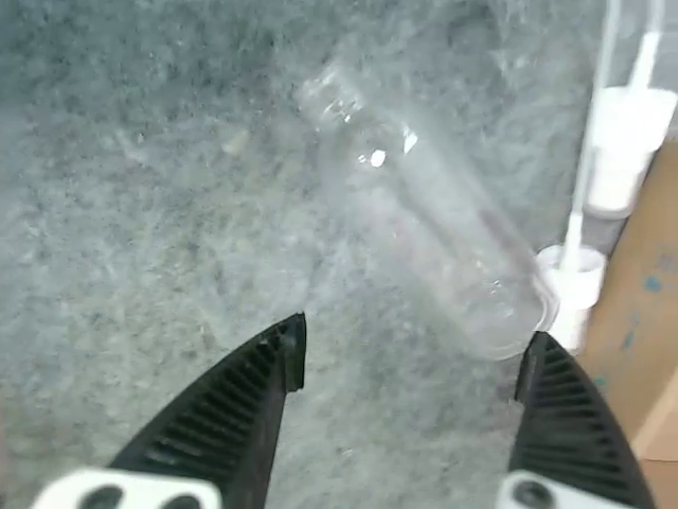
What's the spatial distance between the point at 269,271 and the point at 275,216 (m)? Just the number. 0.023
What distance is the point at 621,306 from the camera at (m)? Just the number. 0.186
What's the distance from my viewpoint to the point at 269,271 (m)? Just the number. 0.187
